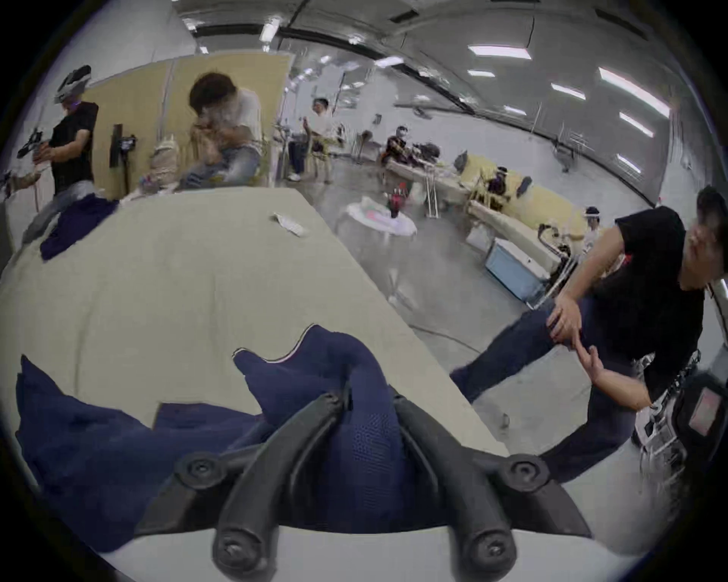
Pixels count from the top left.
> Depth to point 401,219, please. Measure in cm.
92.5
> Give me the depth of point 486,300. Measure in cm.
152.4
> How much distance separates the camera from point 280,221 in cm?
57.6
